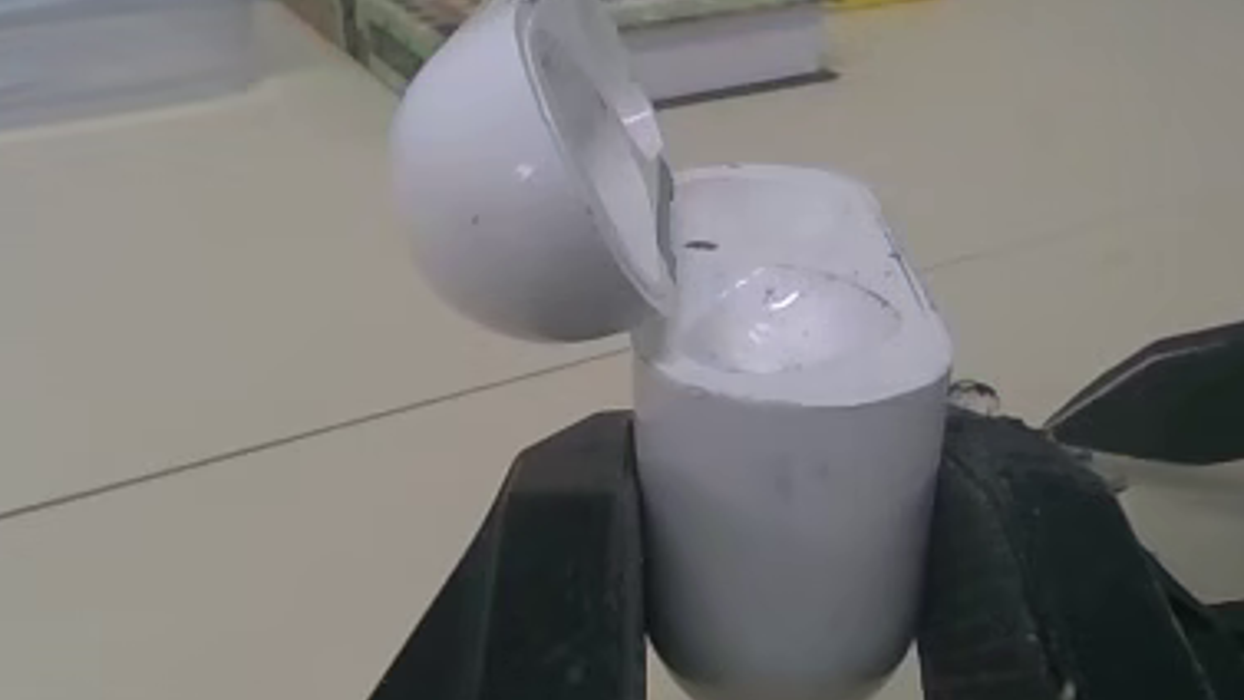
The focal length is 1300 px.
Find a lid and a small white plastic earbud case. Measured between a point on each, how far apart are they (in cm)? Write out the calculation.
Lid: pixel (526, 140), depth: about 7.3 cm
Small white plastic earbud case: pixel (790, 345), depth: about 8.1 cm
Difference across the image: about 1.9 cm
Depth difference = 8.1 - 7.3 = 0.8 cm
Straight-line distance = sqrt(difference across the image^2 + depth difference^2) = sqrt(1.9^2 + 0.8^2) = 2.1 cm
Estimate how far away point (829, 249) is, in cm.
9.3
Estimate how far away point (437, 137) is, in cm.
7.5
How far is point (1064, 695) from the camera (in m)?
0.063
